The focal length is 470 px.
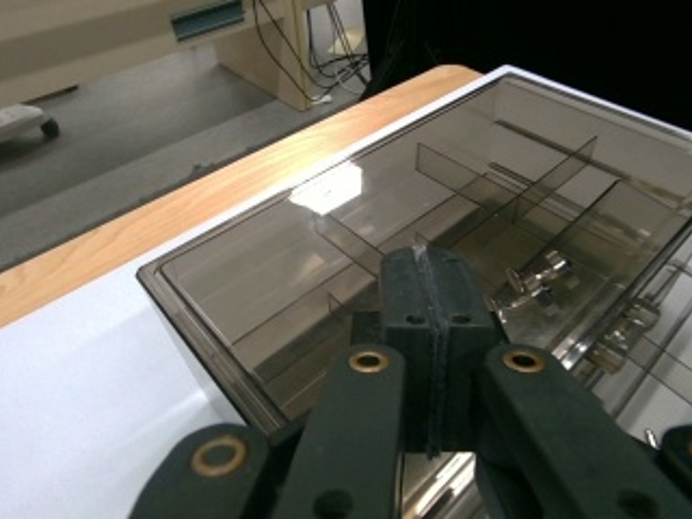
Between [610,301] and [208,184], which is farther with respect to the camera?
[208,184]

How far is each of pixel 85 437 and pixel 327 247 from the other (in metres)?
0.154

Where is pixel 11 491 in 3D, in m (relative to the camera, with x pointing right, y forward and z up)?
(-0.154, 0.224, -0.108)

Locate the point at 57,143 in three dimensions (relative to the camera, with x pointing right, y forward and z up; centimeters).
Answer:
(-95.4, 159.6, 38.4)

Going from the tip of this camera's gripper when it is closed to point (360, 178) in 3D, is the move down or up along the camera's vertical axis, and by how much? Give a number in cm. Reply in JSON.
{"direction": "up", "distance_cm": 4.7}

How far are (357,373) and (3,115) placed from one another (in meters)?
1.837

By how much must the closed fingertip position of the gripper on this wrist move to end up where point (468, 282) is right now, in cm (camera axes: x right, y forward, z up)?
(0.9, -1.9, 0.3)

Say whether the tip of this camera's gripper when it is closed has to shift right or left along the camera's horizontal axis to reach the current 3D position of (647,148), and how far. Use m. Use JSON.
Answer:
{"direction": "right", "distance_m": 0.137}

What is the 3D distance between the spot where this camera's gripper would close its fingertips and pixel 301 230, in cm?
11.0

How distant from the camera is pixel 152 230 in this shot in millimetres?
371

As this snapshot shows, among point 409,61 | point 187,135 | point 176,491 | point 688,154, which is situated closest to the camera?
point 176,491

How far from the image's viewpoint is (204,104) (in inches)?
67.72

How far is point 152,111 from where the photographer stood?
170.7 centimetres

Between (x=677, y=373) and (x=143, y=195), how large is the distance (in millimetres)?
1387

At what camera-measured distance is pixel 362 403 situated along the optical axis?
6.3 centimetres

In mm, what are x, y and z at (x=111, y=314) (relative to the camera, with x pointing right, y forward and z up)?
(-143, 293, -34)

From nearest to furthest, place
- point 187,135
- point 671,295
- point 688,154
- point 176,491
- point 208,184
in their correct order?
point 176,491 < point 688,154 < point 671,295 < point 208,184 < point 187,135

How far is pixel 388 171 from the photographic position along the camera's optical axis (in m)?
0.242

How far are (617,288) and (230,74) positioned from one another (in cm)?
195.0

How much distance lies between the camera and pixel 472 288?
0.092 metres

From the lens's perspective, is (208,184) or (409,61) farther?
(409,61)

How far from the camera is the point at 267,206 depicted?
0.662 ft

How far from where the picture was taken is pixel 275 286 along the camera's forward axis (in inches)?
8.40

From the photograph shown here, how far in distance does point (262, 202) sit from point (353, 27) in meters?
1.716

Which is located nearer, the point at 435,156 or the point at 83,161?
the point at 435,156

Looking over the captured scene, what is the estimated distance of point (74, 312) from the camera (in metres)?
0.296

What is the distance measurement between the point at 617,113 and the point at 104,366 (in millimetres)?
308
